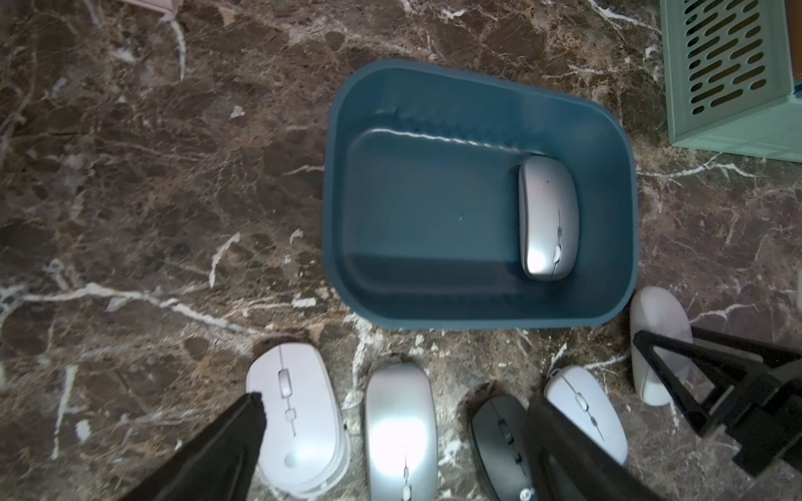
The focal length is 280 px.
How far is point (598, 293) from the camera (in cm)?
23.8
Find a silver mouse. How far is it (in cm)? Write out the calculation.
Position in the image: (547, 192)
Edges: (546, 157), (551, 280)
Span in the image = √((551 − 546)² + (280 − 157)²) = 123 px
True span ≈ 10.7 cm
Depth = focal length × true span ÷ span in the image = 280 × 10.7 ÷ 123 = 24.4 cm
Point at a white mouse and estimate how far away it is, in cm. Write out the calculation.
Position in the image: (574, 393)
Edges: (554, 373), (626, 438)
Span in the image = √((626 − 554)² + (438 − 373)²) = 97 px
True span ≈ 8.8 cm
Depth = focal length × true span ÷ span in the image = 280 × 8.8 ÷ 97 = 25.4 cm
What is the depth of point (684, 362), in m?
0.261
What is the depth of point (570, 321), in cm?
20.1
